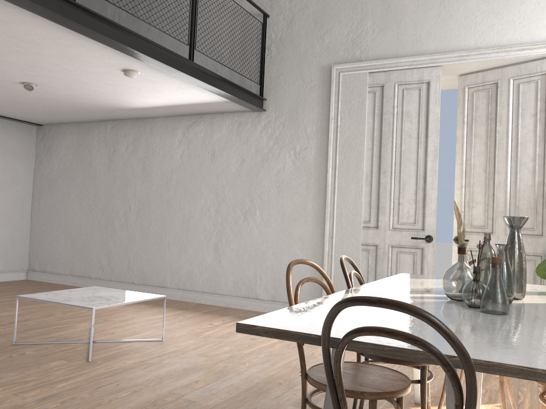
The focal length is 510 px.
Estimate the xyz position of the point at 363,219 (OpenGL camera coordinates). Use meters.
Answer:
(1.01, -0.16, -5.72)

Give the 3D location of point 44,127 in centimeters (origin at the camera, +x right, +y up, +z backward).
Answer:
(-364, 122, -809)

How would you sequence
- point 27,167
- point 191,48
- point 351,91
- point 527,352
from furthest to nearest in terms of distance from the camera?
point 27,167
point 351,91
point 191,48
point 527,352

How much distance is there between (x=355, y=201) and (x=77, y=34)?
10.8 ft

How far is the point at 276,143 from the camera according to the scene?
20.4 ft

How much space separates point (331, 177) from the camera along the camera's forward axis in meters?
5.87

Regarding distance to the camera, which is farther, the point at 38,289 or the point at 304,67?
the point at 38,289

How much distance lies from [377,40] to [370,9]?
376mm

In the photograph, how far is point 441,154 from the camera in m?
44.6

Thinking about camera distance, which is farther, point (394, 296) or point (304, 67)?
point (304, 67)

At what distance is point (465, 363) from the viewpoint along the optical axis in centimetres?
114

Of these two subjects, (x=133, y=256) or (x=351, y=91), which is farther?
(x=133, y=256)

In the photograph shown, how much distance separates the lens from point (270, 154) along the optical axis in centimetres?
625

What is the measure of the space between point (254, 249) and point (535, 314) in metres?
4.50

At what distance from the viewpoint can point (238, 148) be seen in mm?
6458

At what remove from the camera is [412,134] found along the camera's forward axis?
5531 mm

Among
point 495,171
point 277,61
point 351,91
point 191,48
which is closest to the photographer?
point 191,48

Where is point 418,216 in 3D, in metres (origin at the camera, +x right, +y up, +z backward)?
(1.55, -0.13, -5.46)

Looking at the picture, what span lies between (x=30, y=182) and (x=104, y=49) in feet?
15.3

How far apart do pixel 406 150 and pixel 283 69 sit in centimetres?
182

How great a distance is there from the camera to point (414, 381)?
8.25 ft

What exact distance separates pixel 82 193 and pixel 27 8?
453cm

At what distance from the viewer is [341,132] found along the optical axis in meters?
5.85
